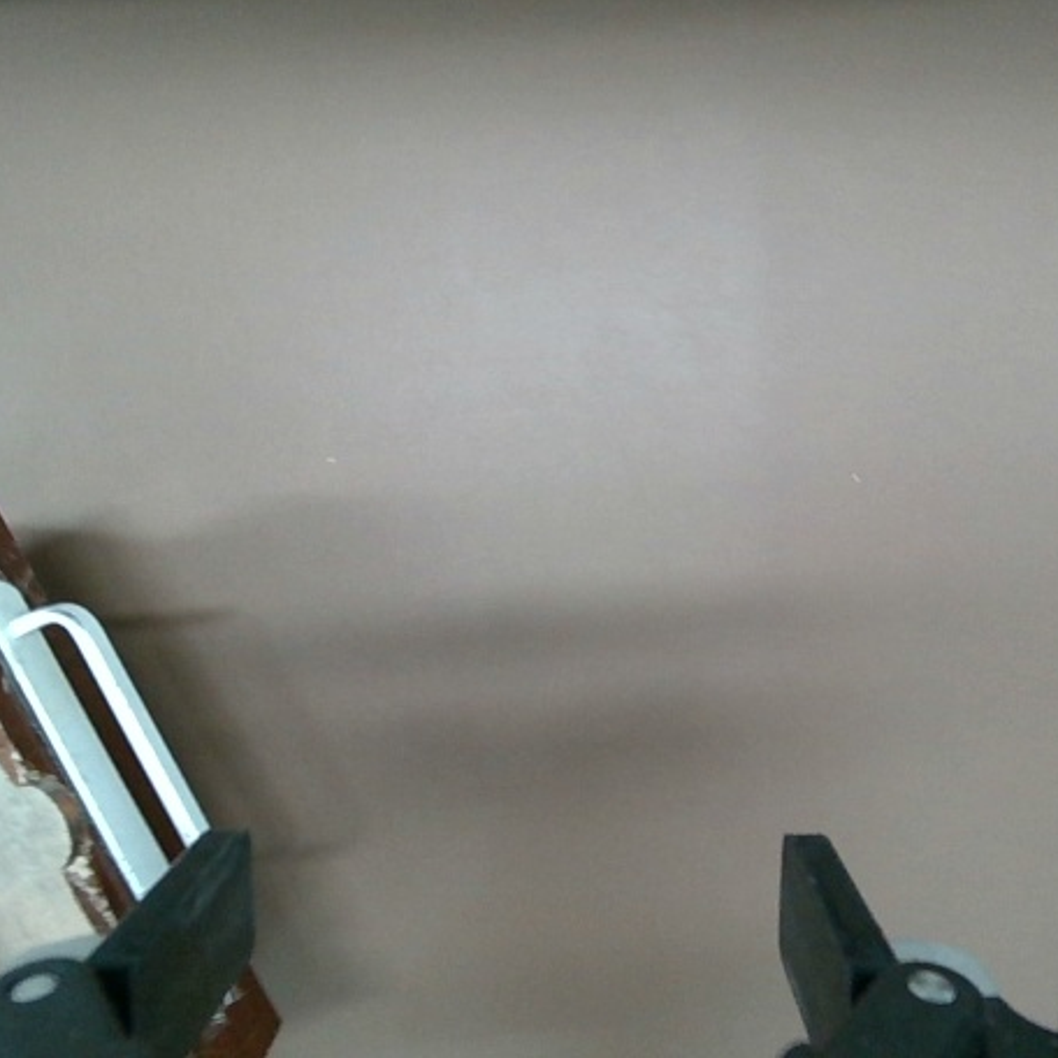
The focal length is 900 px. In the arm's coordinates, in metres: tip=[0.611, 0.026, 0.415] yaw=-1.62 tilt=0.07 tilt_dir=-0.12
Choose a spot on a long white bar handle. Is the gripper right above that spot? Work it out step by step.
Long white bar handle: at (10, 622)
Going straight down, the gripper lands at: (552, 530)
Gap right in the image ≈ -0.250 m
Gap up in the image ≈ -0.019 m
Image right, in the arm's axes = (cos(yaw), sin(yaw)) = (cos(-1.62), sin(-1.62)) = (-0.049, -0.999)
Image up, in the arm's axes = (-sin(yaw), cos(yaw)) = (0.999, -0.049)
Move = gap right × image right + gap up × image up = -0.250 × (-0.049, -0.999) + (-0.019) × (0.999, -0.049) = (-0.007, 0.251) m
Target = tip + move = (0.611, 0.026) + (-0.007, 0.251) = (0.604, 0.277) m
Distance to move = √((-0.007)² + 0.251²) = 0.251 m
Lined up (within 0.02 m)? 0.251 ≥ 0.02, so no
